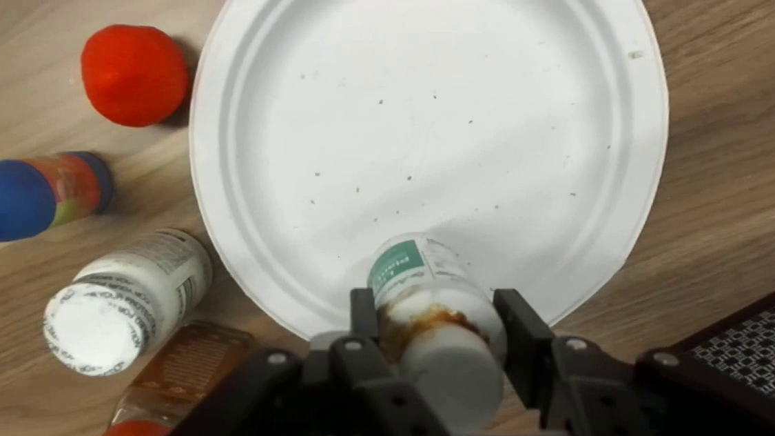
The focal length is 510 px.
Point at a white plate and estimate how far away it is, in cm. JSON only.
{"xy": [450, 118], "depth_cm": 24.7}
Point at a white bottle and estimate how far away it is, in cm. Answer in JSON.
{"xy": [443, 335], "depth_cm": 14.2}
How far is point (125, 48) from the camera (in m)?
0.207
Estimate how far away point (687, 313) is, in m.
0.269
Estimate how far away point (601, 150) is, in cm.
24.2
